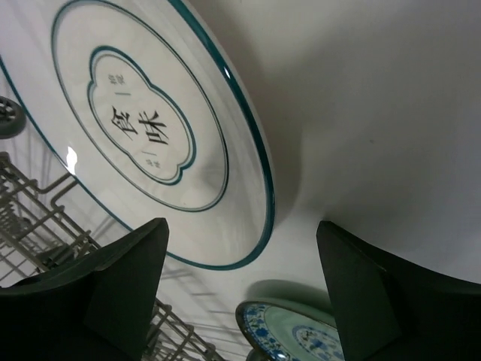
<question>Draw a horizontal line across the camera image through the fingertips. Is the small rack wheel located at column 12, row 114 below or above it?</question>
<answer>Above</answer>
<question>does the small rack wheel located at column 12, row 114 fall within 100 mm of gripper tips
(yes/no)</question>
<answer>No</answer>
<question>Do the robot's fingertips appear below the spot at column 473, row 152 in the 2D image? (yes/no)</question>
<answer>Yes</answer>
